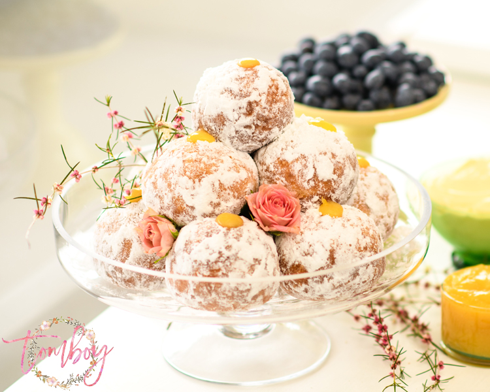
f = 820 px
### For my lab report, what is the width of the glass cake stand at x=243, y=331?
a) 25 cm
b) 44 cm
a

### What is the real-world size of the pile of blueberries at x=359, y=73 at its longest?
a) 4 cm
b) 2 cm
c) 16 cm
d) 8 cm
c

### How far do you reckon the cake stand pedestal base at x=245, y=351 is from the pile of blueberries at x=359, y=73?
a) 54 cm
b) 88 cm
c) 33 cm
c

